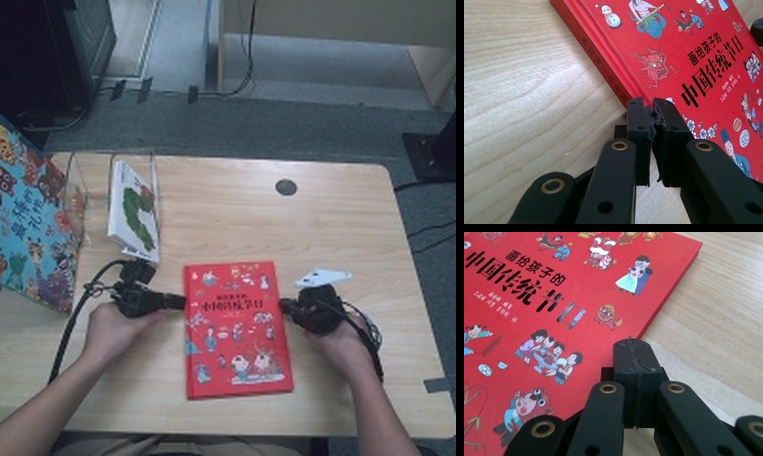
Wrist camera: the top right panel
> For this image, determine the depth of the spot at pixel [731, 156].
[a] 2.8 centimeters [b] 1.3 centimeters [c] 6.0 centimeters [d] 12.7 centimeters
d
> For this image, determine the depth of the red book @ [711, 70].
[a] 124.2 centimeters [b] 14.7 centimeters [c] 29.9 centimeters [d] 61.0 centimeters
b
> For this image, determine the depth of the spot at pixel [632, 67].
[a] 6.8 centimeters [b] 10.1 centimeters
b
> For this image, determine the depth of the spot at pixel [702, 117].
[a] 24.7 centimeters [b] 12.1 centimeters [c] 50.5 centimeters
b
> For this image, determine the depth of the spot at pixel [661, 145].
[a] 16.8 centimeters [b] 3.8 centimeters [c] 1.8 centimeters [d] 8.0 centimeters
d
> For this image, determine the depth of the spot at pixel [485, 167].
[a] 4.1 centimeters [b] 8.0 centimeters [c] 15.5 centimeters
b
